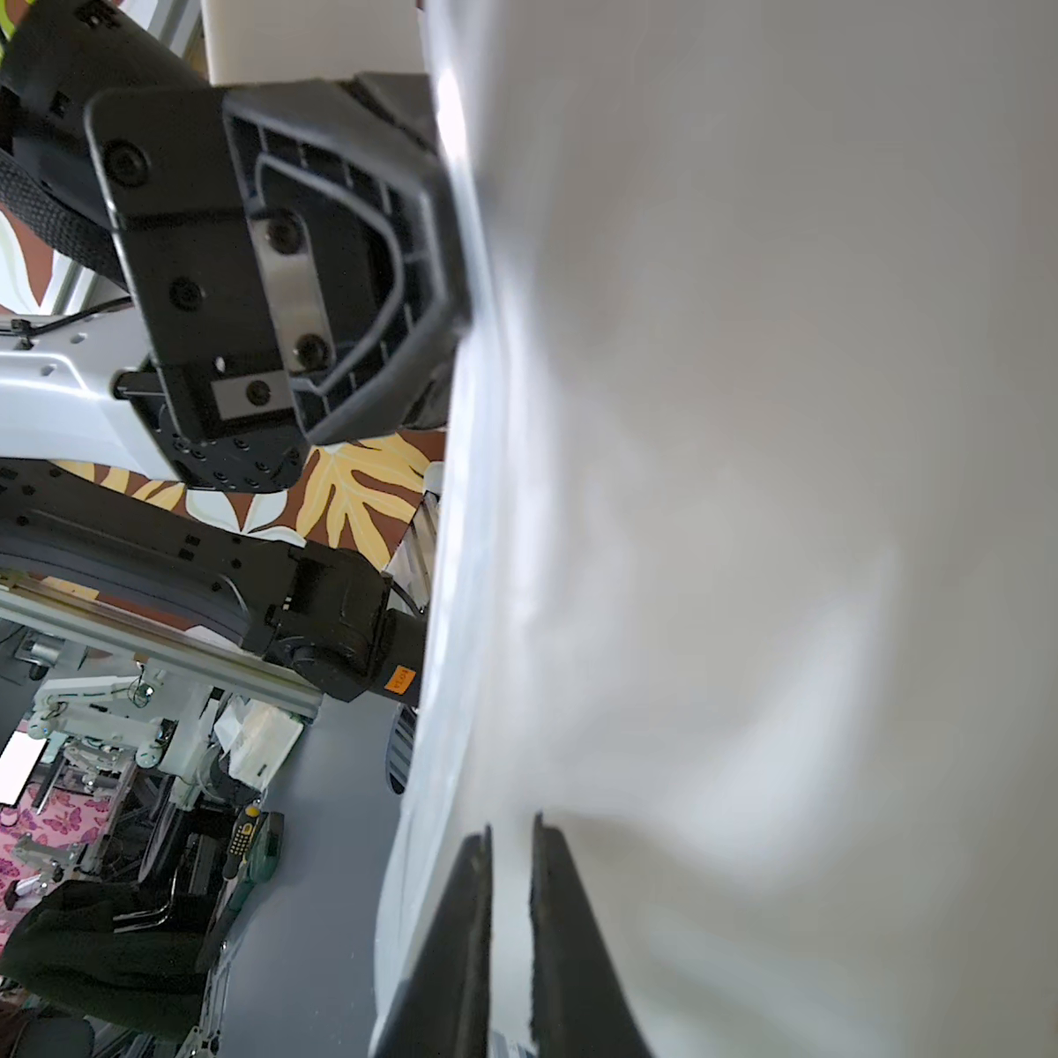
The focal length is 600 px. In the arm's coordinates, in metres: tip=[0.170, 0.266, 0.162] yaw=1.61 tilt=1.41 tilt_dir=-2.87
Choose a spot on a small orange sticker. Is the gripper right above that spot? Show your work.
Small orange sticker: pixel (399, 681)
Going straight down, the gripper lands at: (983, 1012)
Error right in the image ~ -0.281 m
Error up in the image ~ 0.226 m
Image right, in the arm's axes = (cos(yaw), sin(yaw)) = (cos(1.61), sin(1.61)) = (-0.039, 0.999)
Image up, in the arm's axes = (-sin(yaw), cos(yaw)) = (-0.999, -0.039)
Move = error right * image right + error up * image up = -0.281 * (-0.039, 0.999) + 0.226 * (-0.999, -0.039) = (-0.215, -0.290) m
Target = tip + move = (0.170, 0.266) + (-0.215, -0.290) = (-0.045, -0.024) m
Length of the move = sqrt((-0.215)**2 + (-0.290)**2) = 0.361 m
Lined up (within 0.02 m)? 0.361 >= 0.02, so no
